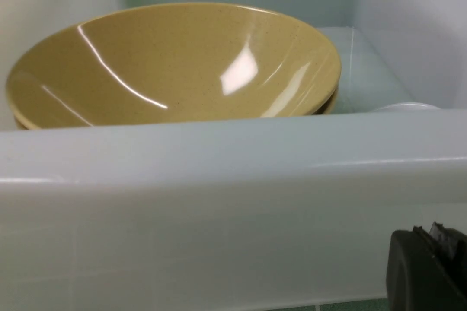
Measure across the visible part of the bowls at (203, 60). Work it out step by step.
Actual span ≈ 21.9 cm
Edge pixels: (10, 71), (337, 54)
Span in the image = √((337 - 10)² + (71 - 54)²) = 327 px
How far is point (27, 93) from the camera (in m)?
0.248
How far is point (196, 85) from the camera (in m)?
0.361
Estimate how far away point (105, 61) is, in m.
0.324
